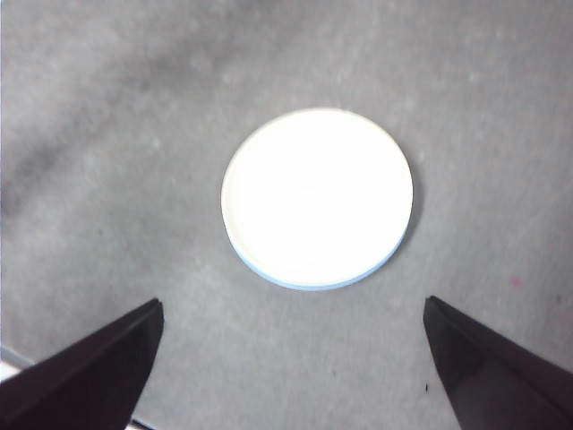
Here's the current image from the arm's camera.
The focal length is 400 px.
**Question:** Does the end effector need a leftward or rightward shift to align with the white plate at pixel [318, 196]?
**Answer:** right

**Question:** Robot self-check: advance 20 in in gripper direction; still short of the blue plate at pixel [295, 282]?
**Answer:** no

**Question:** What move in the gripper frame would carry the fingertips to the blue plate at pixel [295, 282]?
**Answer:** 0.1 in right, then 5.5 in down, then 9.8 in forward

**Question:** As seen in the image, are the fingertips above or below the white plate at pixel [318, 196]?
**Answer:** below

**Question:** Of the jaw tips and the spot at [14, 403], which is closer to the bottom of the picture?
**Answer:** the spot at [14, 403]

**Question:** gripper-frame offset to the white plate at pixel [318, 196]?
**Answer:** 1.1 in right, then 3.0 in down, then 13.2 in forward

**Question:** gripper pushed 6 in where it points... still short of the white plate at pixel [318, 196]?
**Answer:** yes

